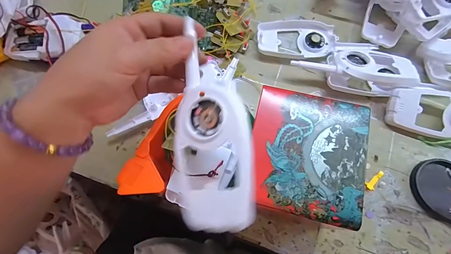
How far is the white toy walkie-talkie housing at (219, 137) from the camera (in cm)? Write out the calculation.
Edges: (188, 16), (196, 231)
Real size ≈ 16.4 cm
Size in pixels = √((196 - 188)² + (231 - 16)²) = 215 px
Focal length ≈ 260 px
Depth = focal length × real size / size in pixels = 260 × 16.4 / 215 = 19.8 cm
